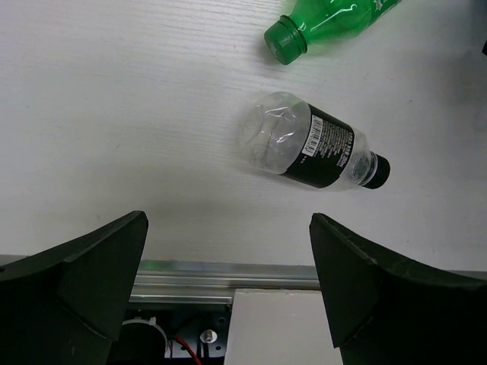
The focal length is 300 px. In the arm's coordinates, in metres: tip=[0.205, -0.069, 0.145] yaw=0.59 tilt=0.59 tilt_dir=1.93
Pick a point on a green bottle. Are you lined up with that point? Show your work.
Green bottle: pixel (316, 20)
Where the gripper would land: (211, 159)
Error right in the picture ≈ 0.076 m
Error up in the picture ≈ 0.108 m
Picture right, in the arm's axes = (cos(yaw), sin(yaw)) = (cos(0.59), sin(0.59)) = (0.831, 0.556)
Picture up, in the arm's axes = (-sin(yaw), cos(yaw)) = (-0.556, 0.831)
Move = error right × picture right + error up × picture up = 0.076 × (0.831, 0.556) + 0.108 × (-0.556, 0.831) = (0.003, 0.132) m
New position = tip + move = (0.205, -0.069) + (0.003, 0.132) = (0.208, 0.063) m
Distance to move = √(0.003² + 0.132²) = 0.132 m
Lined up (within 0.02 m)? 0.132 ≥ 0.02, so no
